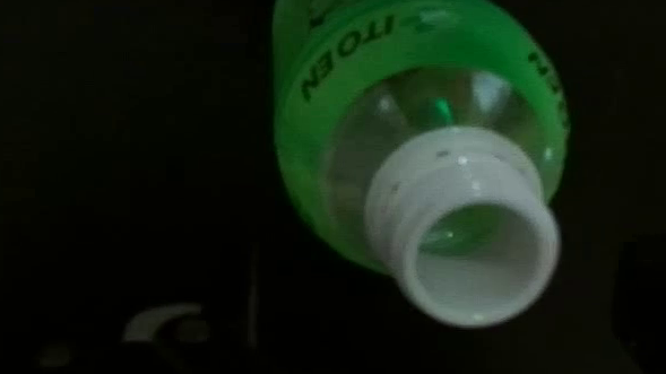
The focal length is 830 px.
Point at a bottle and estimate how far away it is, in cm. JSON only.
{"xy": [423, 125], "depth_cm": 15.4}
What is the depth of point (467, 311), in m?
0.138
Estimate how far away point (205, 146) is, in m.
0.346
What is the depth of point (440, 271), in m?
0.140
